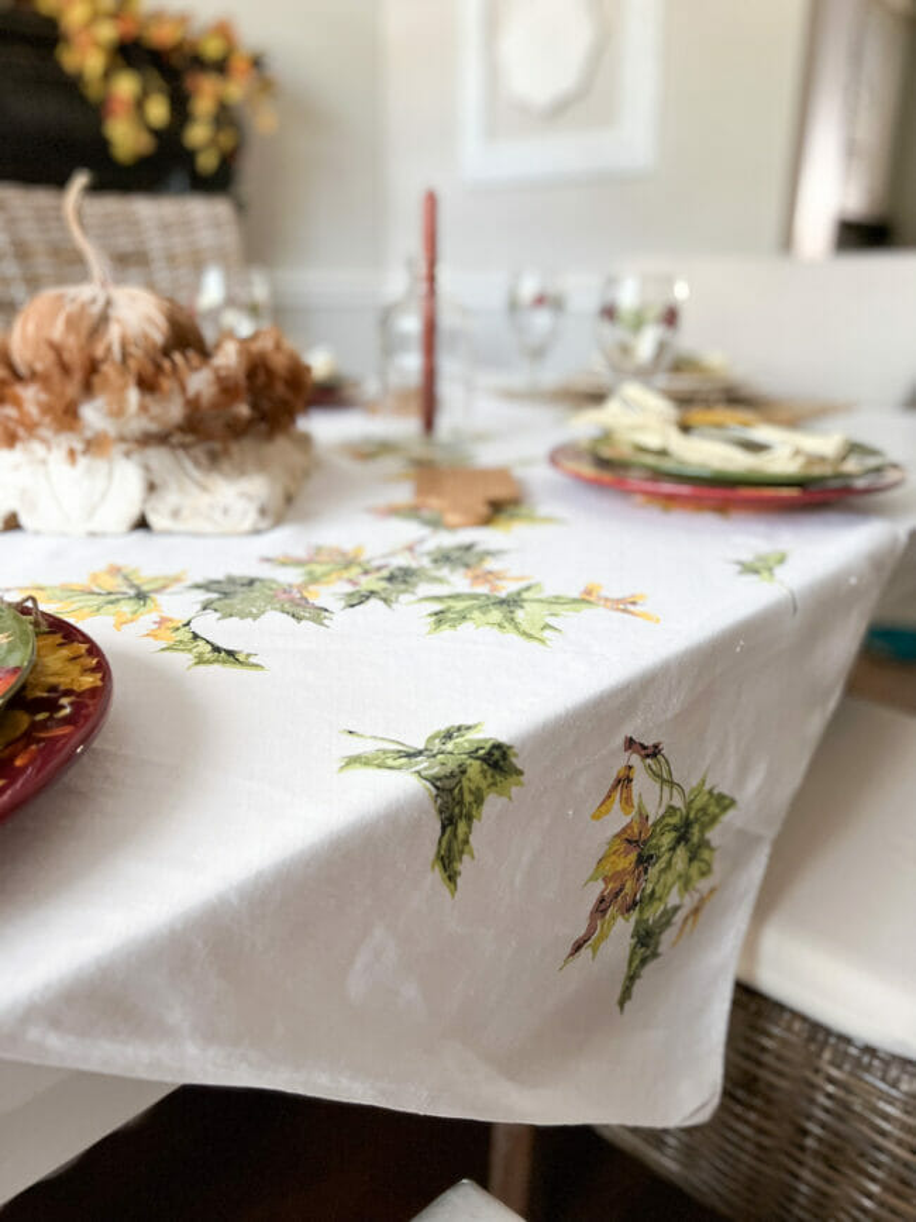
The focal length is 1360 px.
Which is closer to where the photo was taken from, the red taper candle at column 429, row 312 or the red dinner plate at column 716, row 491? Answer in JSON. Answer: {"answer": "red dinner plate"}
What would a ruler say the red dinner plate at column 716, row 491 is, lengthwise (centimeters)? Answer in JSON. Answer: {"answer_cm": 27.7}
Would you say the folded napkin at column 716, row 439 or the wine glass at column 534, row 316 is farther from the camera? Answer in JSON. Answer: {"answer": "wine glass"}
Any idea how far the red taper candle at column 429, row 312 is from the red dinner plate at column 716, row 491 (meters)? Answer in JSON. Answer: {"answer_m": 0.430}
